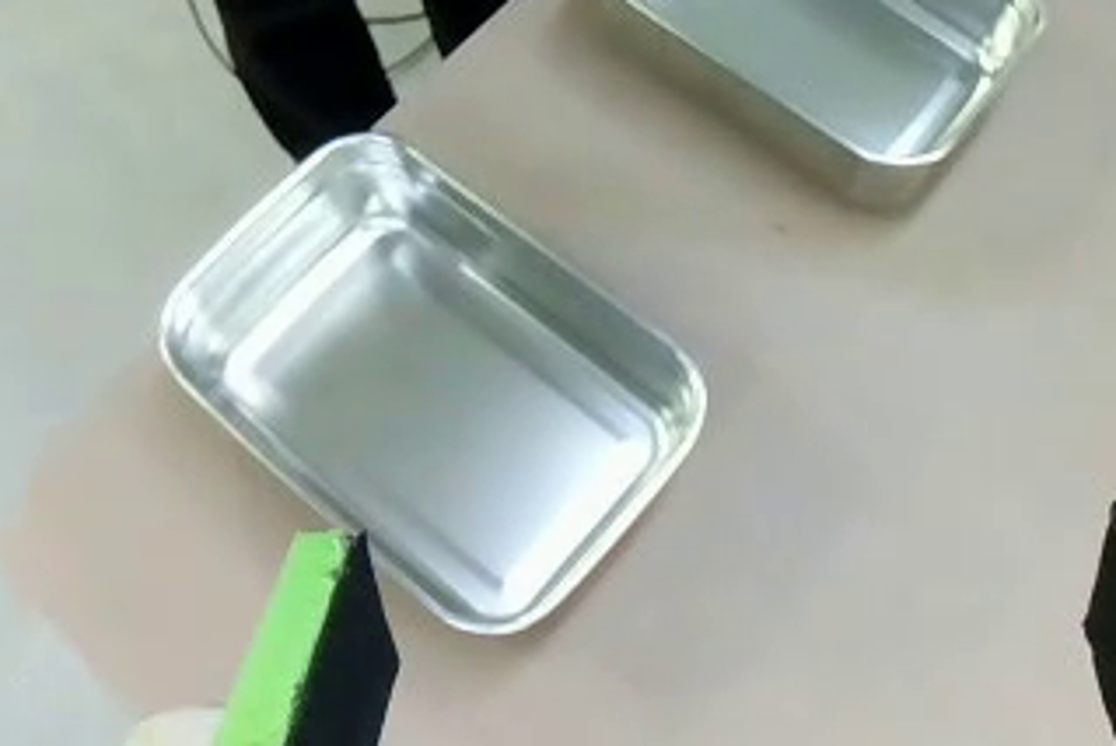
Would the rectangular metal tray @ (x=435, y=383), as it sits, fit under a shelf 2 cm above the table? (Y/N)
N
